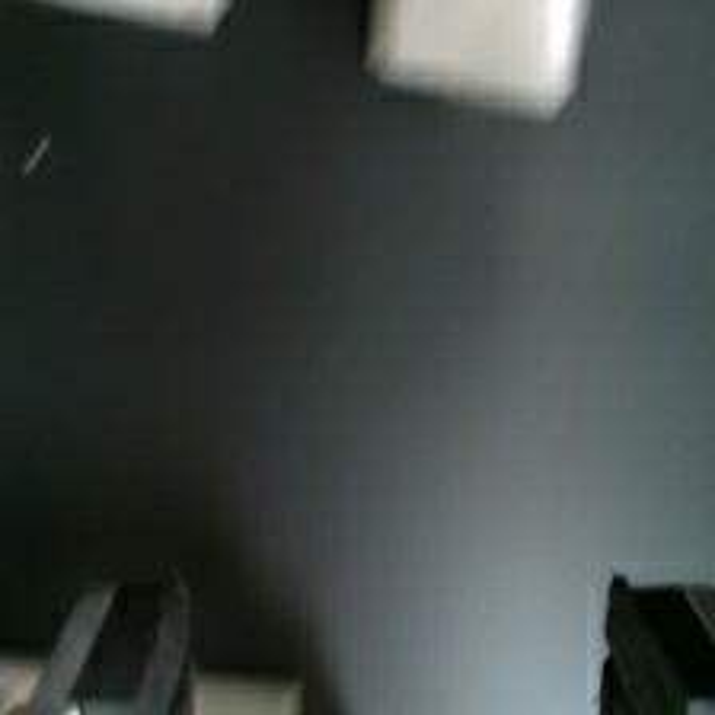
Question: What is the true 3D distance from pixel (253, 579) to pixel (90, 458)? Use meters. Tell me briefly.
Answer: I get 0.042m.

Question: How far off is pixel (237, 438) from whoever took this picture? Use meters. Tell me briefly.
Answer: I'd say 0.123m.

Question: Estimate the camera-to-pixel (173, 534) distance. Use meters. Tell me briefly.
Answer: Approximately 0.124m.

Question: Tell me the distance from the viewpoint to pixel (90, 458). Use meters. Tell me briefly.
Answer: The camera is 0.118m from pixel (90, 458).

